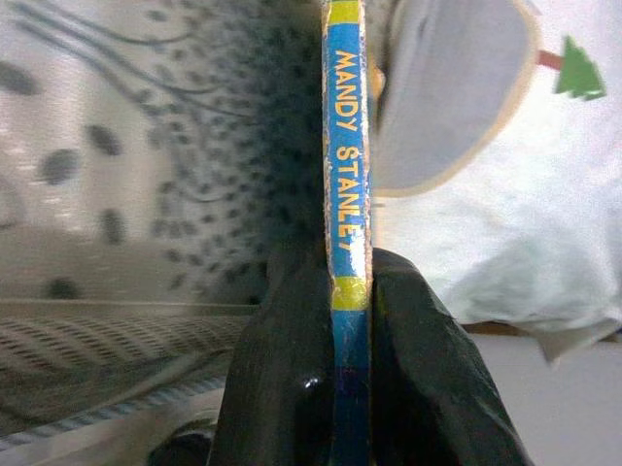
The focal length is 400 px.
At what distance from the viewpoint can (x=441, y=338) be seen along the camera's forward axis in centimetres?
6.2

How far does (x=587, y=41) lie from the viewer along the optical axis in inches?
9.68

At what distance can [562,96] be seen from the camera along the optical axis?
243 millimetres

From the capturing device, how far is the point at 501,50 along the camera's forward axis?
0.256 m

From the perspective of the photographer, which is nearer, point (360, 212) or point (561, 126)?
point (360, 212)

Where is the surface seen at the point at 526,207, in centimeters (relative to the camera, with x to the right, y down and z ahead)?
(12.9, -1.5, 24.3)

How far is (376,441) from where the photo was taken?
67mm

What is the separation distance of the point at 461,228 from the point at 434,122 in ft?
0.234

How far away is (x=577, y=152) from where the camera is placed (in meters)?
0.245

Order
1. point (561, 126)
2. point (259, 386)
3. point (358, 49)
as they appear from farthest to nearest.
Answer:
1. point (561, 126)
2. point (358, 49)
3. point (259, 386)

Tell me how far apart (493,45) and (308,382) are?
27.5 centimetres

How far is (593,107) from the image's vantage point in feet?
0.799

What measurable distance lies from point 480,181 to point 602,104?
0.290 feet

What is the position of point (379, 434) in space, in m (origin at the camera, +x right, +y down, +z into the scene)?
(0.011, 0.034, 0.066)

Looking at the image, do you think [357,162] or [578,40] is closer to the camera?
[357,162]

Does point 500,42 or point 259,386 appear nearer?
point 259,386

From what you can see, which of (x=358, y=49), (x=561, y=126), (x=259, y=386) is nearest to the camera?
(x=259, y=386)

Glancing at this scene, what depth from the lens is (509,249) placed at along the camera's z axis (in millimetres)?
253

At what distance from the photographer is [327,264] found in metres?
0.076

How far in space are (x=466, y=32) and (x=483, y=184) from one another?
0.107m

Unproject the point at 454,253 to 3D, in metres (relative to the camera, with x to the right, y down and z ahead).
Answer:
(0.086, 0.014, 0.246)

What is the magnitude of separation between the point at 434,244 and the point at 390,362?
0.629ft

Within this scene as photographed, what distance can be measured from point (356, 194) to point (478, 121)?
21.1 cm
